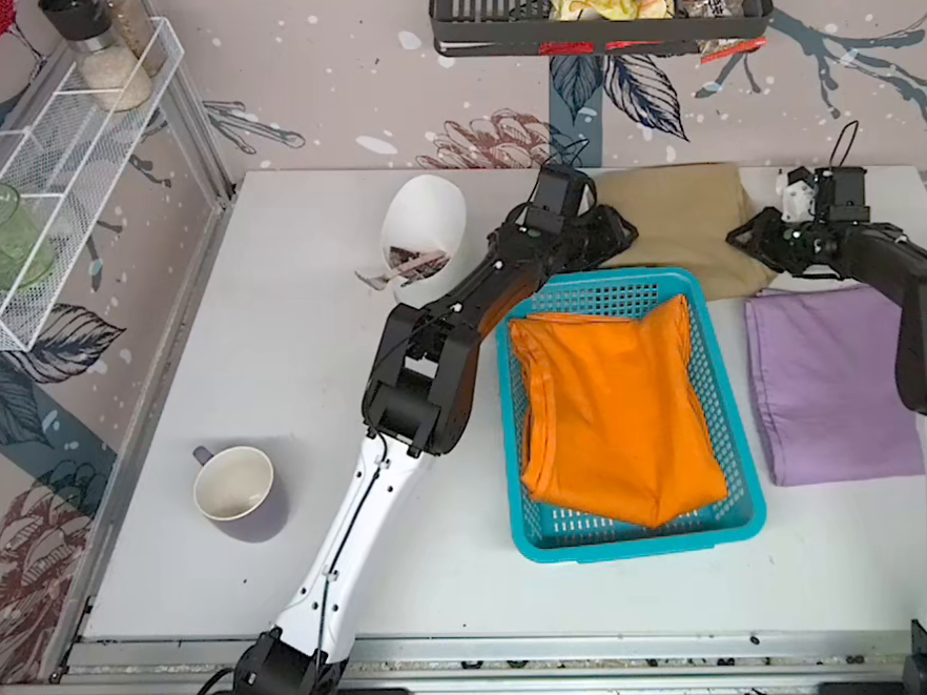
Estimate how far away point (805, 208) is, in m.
1.059
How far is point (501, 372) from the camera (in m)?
0.896
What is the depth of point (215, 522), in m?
0.801
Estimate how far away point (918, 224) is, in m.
1.204
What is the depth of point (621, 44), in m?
0.923
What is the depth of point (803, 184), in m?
1.069
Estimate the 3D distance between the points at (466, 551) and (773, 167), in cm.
77.1
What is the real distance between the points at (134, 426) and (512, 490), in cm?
56.0
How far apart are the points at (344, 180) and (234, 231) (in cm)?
18.7
